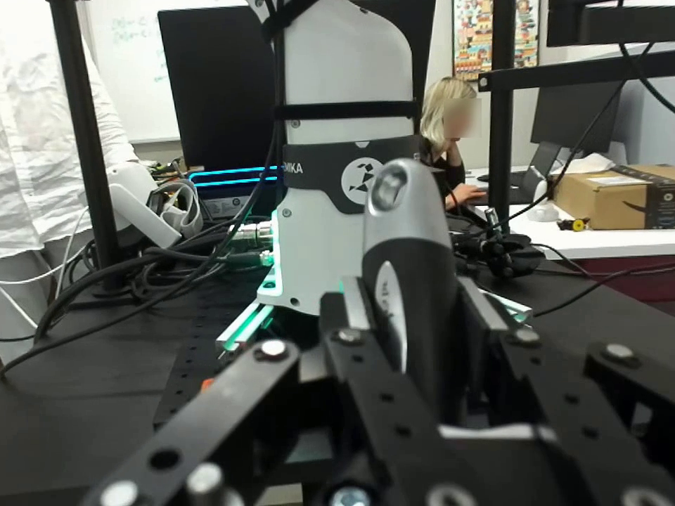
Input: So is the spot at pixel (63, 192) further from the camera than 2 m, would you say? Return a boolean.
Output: False
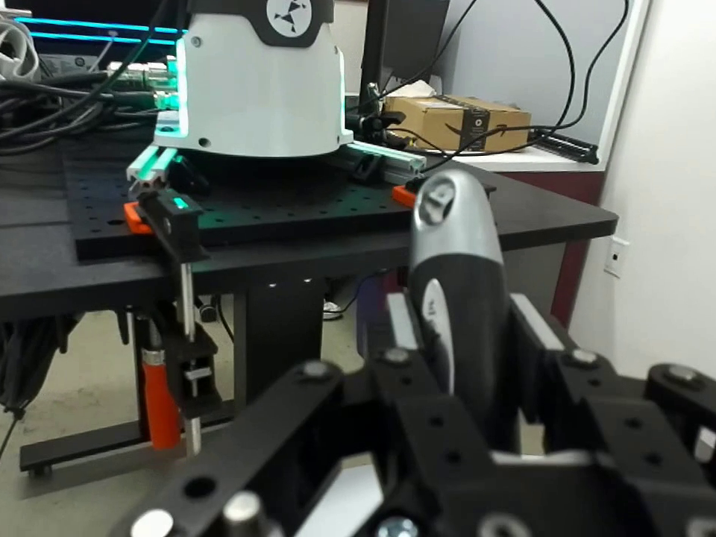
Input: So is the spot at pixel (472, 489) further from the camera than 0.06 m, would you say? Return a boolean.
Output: True
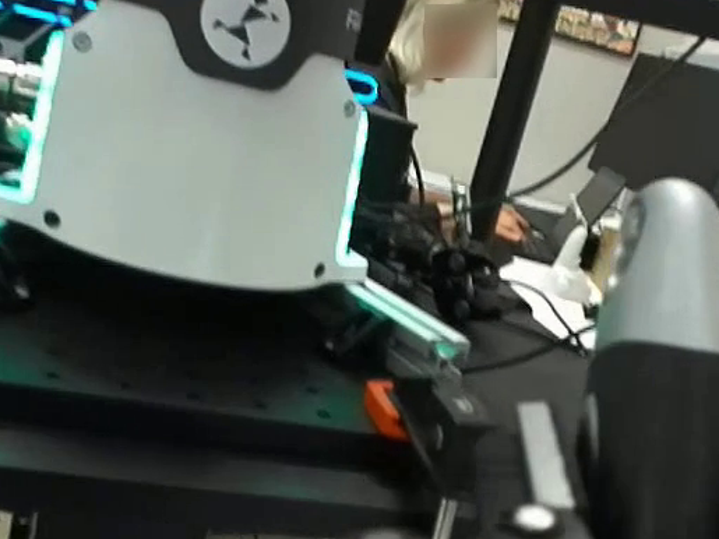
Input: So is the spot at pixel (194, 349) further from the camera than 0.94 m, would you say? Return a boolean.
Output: False
